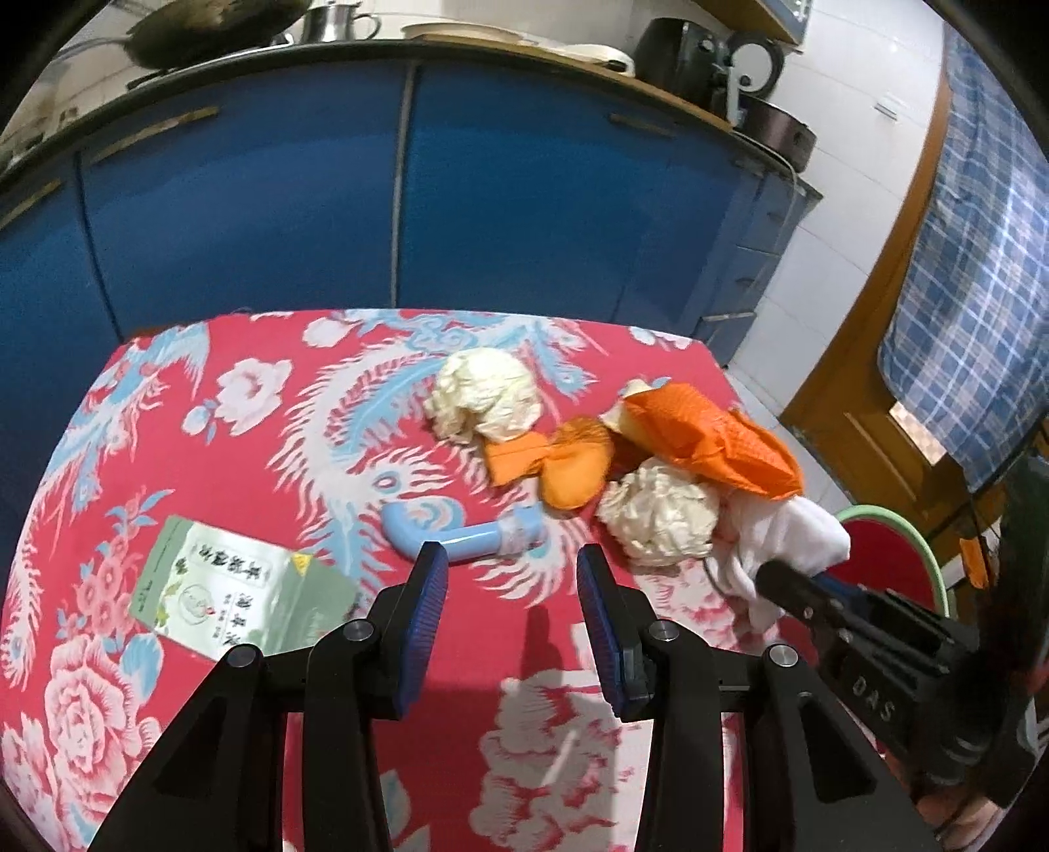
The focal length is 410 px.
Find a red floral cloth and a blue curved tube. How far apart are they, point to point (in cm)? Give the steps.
Red floral cloth: at (271, 427), depth ≈ 21.2 cm
Blue curved tube: at (518, 531), depth ≈ 17.6 cm
Difference in the image plane ≈ 15.7 cm
Depth difference = 21.2 - 17.6 = 3.6 cm
Total distance = √(difference in the image plane² + depth difference²) = √(15.7² + 3.6²) = 16.1 cm
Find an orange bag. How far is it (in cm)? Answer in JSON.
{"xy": [719, 445], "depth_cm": 14.7}
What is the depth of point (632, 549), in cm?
17.7
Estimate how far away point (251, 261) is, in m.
0.36
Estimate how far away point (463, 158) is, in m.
0.41
